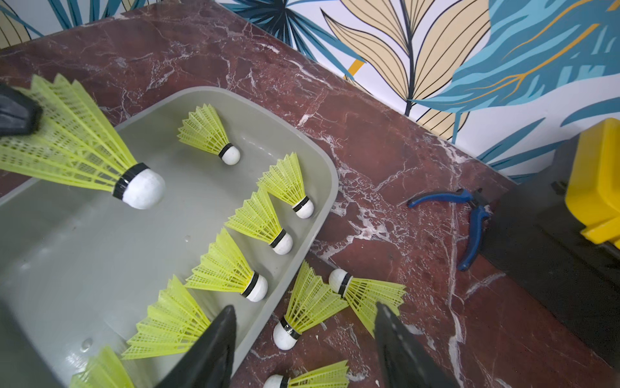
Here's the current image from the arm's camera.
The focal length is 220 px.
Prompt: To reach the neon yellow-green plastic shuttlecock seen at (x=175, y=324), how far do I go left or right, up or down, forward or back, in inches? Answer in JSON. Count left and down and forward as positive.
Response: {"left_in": 4.5, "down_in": 3.7, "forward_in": 2.3}

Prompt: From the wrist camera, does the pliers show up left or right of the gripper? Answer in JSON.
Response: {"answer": "right"}

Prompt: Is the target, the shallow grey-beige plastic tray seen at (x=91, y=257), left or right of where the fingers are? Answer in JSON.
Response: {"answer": "left"}

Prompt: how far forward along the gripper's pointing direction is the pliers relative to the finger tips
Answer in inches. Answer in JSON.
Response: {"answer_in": 9.8}

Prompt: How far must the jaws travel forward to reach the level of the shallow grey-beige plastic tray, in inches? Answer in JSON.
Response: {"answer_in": 4.7}

